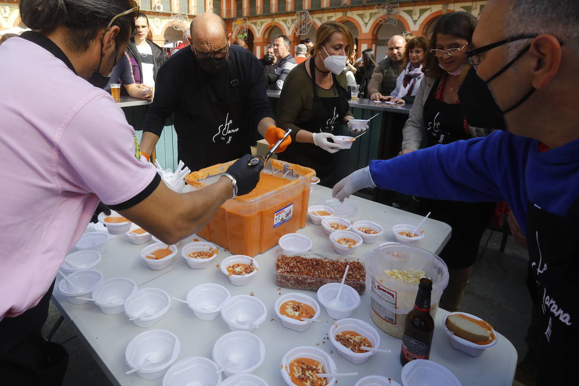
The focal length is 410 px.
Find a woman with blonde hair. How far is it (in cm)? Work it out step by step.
Position in the image: (318, 102)
Opposite edges: (306, 164), (332, 21)
Apparent size = √((332 − 306)² + (164 − 21)²) = 145 px
Physical size ≈ 70.2 cm
Distance = focal length × physical size / apparent size = 410 × 70.2 / 145 = 198.5 cm
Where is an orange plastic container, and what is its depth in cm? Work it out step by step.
Position in the image: (258, 208)
Opposite edges: (198, 232), (310, 187)
Apparent size = √((310 − 198)² + (232 − 187)²) = 121 px
Physical size ≈ 34.5 cm
Distance = focal length × physical size / apparent size = 410 × 34.5 / 121 = 116.9 cm
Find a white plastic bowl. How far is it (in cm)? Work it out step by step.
Position in the image: (152, 346)
Opposite edges: (128, 365), (178, 339)
Apparent size = √((178 − 128)² + (365 − 339)²) = 56 px
Physical size ≈ 11.5 cm
Distance = focal length × physical size / apparent size = 410 × 11.5 / 56 = 84.2 cm
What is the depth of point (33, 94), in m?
0.72
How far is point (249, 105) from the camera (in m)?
1.92
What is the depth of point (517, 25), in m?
0.71
